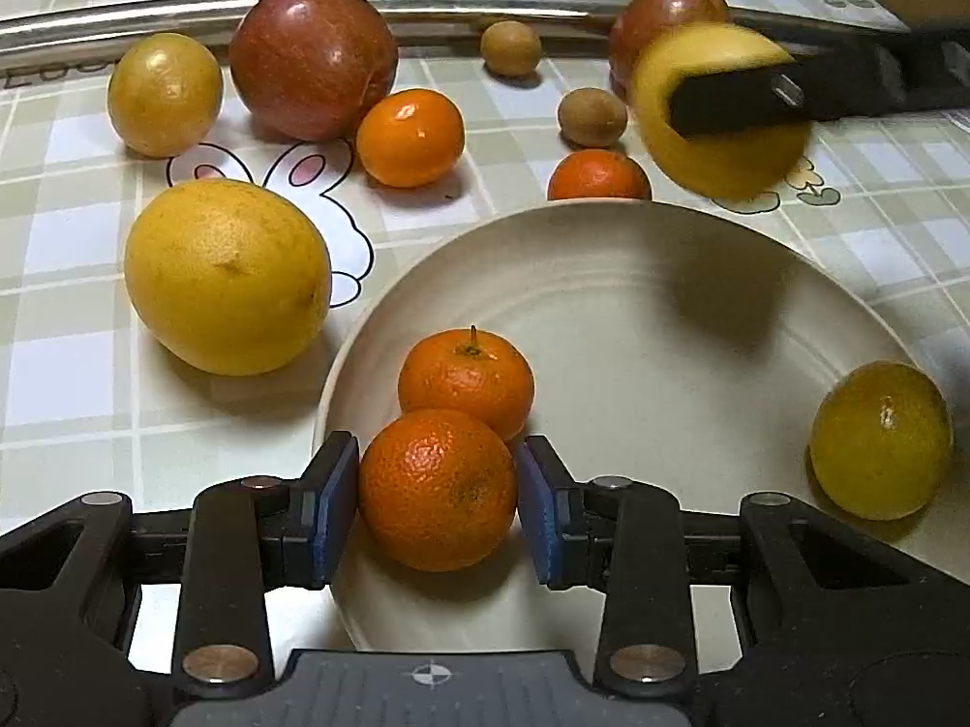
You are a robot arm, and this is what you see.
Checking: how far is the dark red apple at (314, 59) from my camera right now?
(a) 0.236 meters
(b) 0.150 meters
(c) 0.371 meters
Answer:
a
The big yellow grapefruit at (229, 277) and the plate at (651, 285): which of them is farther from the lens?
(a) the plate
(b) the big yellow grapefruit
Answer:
a
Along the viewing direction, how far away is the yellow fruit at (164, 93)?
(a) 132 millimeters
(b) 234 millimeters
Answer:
b
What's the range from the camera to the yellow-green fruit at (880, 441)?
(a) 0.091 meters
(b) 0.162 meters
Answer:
b
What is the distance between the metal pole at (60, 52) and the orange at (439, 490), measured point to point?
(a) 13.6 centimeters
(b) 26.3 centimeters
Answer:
b
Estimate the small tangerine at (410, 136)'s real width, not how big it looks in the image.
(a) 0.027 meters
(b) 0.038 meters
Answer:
b
